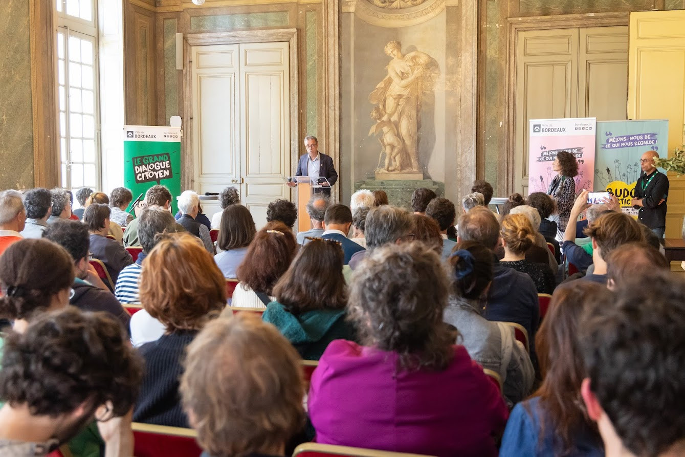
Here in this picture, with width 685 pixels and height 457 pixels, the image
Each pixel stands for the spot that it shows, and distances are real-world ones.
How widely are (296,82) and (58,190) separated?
208 inches

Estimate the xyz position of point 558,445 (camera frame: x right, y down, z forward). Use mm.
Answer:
(462, 463, 1439)

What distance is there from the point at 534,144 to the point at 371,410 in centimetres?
743

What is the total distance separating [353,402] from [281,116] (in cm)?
891

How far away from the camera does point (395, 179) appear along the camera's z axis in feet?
33.1

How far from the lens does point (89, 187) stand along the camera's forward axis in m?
9.77

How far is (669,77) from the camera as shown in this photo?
8.32 meters

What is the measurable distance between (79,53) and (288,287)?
26.6 ft

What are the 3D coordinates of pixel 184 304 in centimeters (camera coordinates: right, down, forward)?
(-50, 24, 214)

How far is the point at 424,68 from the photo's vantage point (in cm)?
988

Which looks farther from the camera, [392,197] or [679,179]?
[392,197]

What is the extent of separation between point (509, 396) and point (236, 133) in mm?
8717

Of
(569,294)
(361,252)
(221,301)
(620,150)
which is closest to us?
(569,294)

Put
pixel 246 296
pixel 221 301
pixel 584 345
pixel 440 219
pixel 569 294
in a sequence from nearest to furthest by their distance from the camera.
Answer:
pixel 584 345
pixel 569 294
pixel 221 301
pixel 246 296
pixel 440 219

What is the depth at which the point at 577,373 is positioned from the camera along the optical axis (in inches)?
53.9

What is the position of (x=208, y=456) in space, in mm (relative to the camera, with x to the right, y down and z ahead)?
(-238, 405, 1198)

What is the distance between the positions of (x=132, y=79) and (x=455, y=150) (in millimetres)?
4931

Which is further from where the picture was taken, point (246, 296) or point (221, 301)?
point (246, 296)

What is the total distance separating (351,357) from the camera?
5.85 feet

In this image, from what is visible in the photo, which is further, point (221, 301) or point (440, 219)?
point (440, 219)

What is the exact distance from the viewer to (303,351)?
8.12 feet

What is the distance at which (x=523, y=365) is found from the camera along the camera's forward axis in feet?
7.94

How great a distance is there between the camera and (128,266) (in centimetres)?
365
